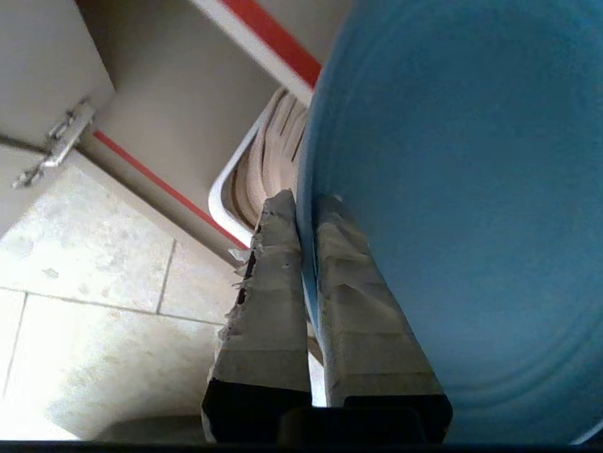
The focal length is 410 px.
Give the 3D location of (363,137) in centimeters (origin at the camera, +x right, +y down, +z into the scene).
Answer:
(2.5, -3.6, 16.8)

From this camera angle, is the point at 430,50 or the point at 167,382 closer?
the point at 430,50

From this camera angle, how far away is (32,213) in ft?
1.746

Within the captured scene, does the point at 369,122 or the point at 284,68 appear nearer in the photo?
the point at 284,68

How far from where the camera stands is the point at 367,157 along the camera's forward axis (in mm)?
171

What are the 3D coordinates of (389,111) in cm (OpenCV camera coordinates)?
(3.5, -4.7, 16.9)

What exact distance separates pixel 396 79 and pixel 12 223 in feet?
1.702

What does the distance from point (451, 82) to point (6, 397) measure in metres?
0.677

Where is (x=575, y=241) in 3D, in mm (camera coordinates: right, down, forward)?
(135, 7, 211)

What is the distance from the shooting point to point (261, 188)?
13.12 inches

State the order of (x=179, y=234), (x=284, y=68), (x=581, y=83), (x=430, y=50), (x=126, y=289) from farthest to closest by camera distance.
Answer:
(x=126, y=289)
(x=179, y=234)
(x=581, y=83)
(x=430, y=50)
(x=284, y=68)

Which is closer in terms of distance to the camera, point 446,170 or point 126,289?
point 446,170

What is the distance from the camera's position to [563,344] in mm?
207

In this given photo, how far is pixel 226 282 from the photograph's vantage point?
0.634 metres

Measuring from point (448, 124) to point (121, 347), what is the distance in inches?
22.64

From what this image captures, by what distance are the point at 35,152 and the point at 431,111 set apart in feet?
1.112

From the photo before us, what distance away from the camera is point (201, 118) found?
1.712ft

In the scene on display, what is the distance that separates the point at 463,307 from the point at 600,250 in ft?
0.243

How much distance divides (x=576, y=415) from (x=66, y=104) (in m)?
0.416

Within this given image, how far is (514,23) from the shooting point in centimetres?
17.2

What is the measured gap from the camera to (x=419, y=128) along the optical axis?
176 mm

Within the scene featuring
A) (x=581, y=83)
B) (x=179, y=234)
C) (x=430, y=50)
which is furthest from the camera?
(x=179, y=234)

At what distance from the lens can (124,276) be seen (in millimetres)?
581
